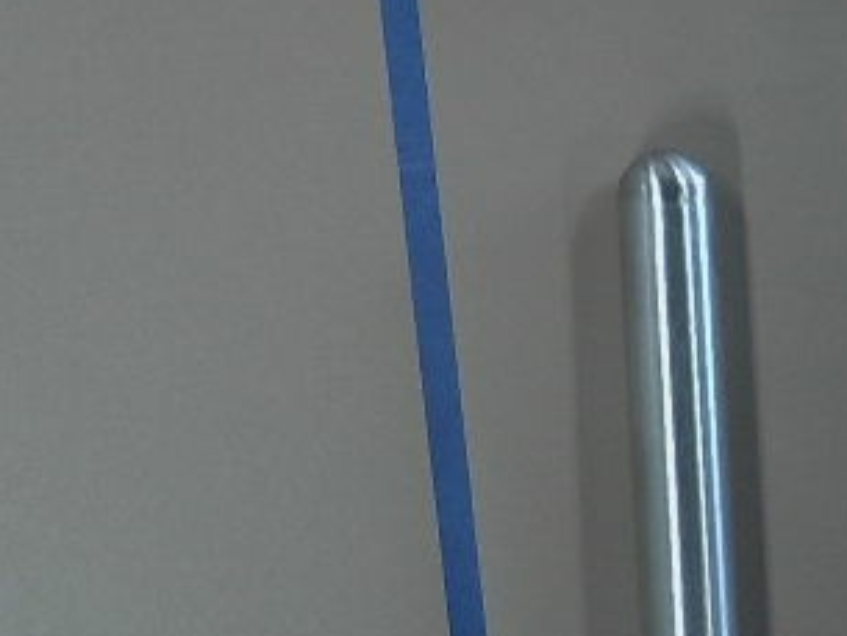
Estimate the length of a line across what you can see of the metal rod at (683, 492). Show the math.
Physical size ≈ 2.4 cm
Edges: (637, 495), (729, 490)
Size in the image = √((729 - 637)² + (495 - 490)²) = 92 px
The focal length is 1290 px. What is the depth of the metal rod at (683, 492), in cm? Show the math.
Distance = focal length × physical size / size in the image = 1290 × 2.4 / 92 = 33.7 cm
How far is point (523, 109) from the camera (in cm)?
34.0
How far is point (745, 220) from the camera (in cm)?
34.3
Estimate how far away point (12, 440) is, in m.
0.343
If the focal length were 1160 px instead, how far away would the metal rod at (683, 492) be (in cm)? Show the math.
Distance = focal length × physical size / size in the image = 1160 × 2.4 / 92 = 30.3 cm
